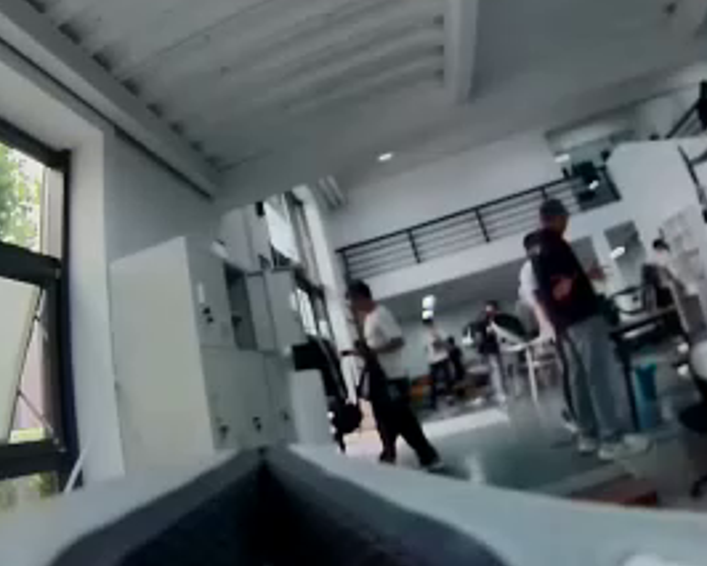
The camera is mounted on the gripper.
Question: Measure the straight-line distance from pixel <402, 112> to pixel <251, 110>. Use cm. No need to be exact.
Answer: about 99 centimetres

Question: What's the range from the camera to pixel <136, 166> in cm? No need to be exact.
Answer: about 189 centimetres

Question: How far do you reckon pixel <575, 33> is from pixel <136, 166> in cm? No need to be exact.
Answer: about 294 centimetres

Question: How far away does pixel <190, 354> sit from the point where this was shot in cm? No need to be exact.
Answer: about 134 centimetres

